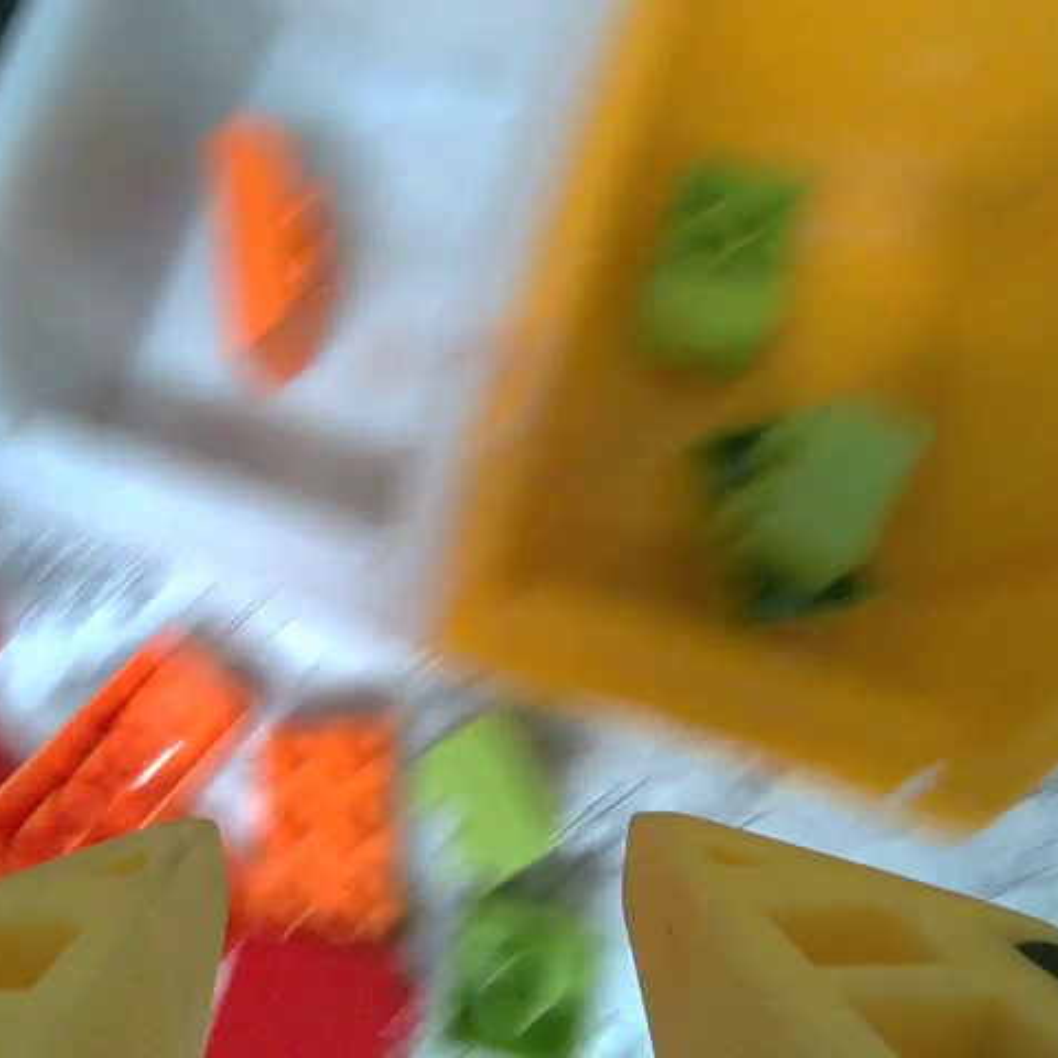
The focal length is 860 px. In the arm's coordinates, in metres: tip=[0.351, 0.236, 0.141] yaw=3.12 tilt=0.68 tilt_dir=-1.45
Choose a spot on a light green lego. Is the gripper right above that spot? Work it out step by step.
Light green lego: at (483, 772)
Going straight down, the gripper lands at: (469, 796)
Error right in the image ≈ 0.003 m
Error up in the image ≈ 0.004 m
Image right, in the arm's axes = (cos(yaw), sin(yaw)) = (cos(3.12), sin(3.12)) = (-1.000, 0.022)
Image up, in the arm's axes = (-sin(yaw), cos(yaw)) = (-0.022, -1.000)
Move = error right × image right + error up × image up = 0.003 × (-1.000, 0.022) + 0.004 × (-0.022, -1.000) = (-0.003, -0.004) m
New position = tip + move = (0.351, 0.236) + (-0.003, -0.004) = (0.348, 0.232) m
Length of the move = √((-0.003)² + (-0.004)²) = 0.005 m
Lined up (within 0.02 m)? 0.005 < 0.02, so yes
